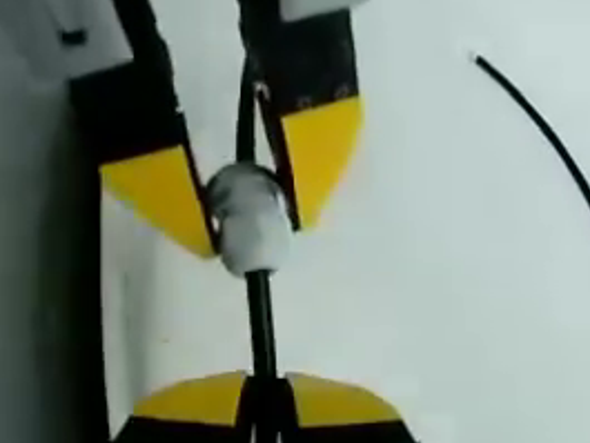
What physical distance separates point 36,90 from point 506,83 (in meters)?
0.337

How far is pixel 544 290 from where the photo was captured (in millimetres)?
263

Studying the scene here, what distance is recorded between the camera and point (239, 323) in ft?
0.676

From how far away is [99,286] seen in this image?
19.7cm

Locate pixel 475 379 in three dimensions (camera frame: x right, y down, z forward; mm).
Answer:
(95, 85, 225)

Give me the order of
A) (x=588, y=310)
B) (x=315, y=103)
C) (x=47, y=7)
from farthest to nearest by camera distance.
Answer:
(x=588, y=310) > (x=315, y=103) > (x=47, y=7)

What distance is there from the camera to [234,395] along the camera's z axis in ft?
0.326

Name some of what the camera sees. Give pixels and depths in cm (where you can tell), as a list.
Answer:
- gland (243, 210): 12.4 cm
- cable (259, 339)

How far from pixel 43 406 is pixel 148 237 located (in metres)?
0.092

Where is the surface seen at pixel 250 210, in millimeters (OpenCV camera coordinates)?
(-12, -3, 123)

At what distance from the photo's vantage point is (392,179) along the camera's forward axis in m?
0.265

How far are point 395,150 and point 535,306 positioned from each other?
0.426 ft

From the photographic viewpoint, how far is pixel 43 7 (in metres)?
0.074

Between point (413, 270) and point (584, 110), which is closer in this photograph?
point (413, 270)

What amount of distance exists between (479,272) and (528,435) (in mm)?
100

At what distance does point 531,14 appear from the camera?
417 mm

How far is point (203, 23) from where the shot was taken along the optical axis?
277mm

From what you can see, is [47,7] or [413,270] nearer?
[47,7]
